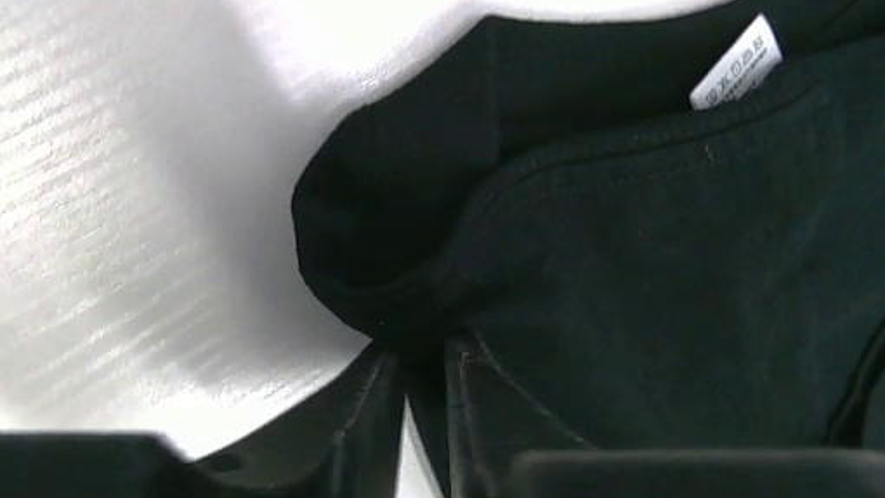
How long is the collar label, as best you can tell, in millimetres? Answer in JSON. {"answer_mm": 24}
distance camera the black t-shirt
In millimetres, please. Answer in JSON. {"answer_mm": 163}
